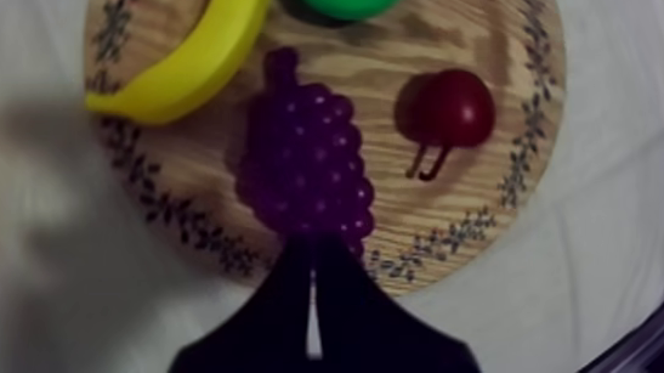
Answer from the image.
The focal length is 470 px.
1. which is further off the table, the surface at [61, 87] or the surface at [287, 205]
The surface at [287, 205].
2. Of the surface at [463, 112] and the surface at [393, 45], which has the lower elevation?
The surface at [393, 45].
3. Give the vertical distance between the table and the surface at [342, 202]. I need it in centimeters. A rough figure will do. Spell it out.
Five centimetres.
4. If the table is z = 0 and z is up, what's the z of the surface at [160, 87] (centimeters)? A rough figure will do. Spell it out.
Four centimetres.
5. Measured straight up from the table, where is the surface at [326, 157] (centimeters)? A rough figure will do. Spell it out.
Five centimetres.
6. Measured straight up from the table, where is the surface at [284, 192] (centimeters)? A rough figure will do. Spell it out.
Five centimetres.
